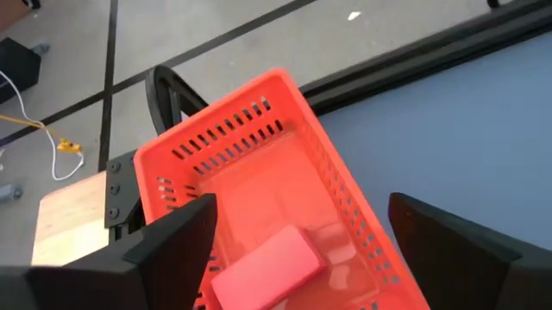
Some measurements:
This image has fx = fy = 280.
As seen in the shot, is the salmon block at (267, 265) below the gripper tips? yes
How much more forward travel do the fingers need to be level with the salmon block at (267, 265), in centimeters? 2.8
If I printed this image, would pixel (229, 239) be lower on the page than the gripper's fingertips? yes
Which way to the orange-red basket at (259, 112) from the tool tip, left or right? left
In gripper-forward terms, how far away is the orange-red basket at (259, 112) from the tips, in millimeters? 95
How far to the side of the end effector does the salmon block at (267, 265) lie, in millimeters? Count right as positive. -16
